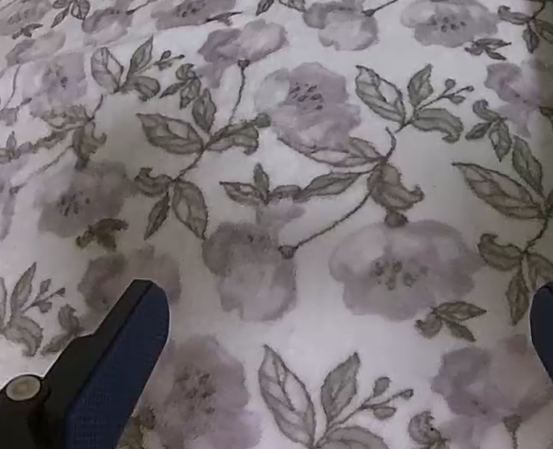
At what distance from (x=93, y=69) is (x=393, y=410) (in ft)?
1.10

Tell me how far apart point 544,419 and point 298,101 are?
0.25m

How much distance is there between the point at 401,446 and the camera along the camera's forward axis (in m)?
0.22

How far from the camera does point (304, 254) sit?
0.27m

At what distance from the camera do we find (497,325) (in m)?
0.23

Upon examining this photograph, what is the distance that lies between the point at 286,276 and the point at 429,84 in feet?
0.53

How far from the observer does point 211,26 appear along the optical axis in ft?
1.20

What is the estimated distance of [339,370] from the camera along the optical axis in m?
0.24

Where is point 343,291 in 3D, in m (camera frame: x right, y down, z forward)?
(0.035, 0.036, 0.261)

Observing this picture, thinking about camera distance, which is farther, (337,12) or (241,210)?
(337,12)

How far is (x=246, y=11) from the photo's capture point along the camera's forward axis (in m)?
0.37

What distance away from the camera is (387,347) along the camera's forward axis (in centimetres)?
24.3

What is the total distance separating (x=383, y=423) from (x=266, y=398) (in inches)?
2.33

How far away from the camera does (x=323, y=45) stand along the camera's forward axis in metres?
0.34

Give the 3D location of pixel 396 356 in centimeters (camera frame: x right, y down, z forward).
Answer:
(5.9, 6.8, 24.0)

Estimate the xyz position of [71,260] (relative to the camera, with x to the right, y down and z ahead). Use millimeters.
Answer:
(-132, 27, 300)

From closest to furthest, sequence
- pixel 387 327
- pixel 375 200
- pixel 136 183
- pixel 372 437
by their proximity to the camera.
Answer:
pixel 372 437, pixel 387 327, pixel 375 200, pixel 136 183

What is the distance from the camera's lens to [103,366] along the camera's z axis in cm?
8.9

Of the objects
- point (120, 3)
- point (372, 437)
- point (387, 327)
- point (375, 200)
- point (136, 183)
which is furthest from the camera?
point (120, 3)

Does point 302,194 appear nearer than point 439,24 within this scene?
Yes

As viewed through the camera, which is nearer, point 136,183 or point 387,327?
point 387,327

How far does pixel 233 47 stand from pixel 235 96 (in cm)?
5.0

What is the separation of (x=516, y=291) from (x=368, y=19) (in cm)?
22.8
